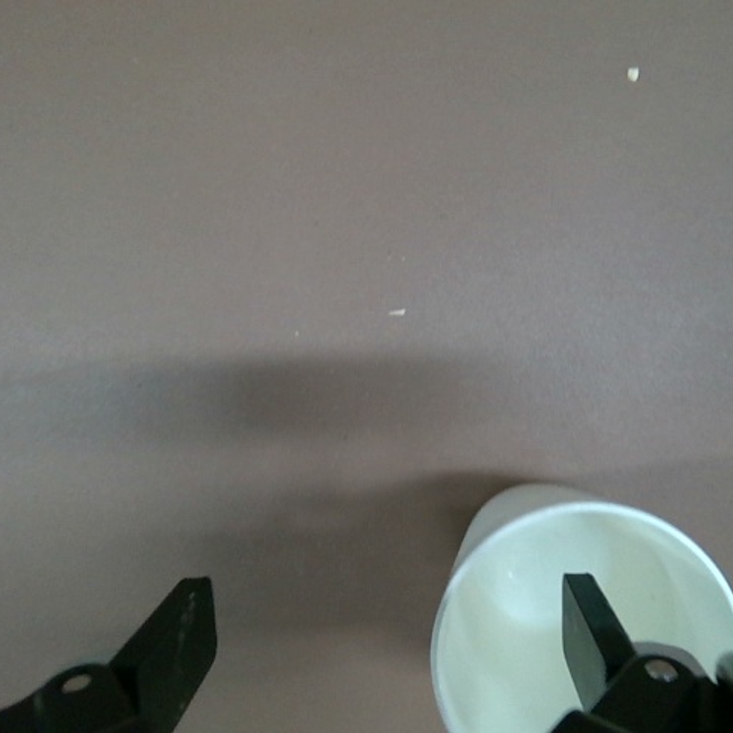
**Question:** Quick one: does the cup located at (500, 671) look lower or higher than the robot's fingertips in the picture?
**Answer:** lower

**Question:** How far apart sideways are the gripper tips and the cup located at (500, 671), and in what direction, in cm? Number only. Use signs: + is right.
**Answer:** 3

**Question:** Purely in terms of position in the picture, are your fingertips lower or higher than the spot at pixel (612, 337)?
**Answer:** lower

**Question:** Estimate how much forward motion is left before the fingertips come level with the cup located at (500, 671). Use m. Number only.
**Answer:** 0.02

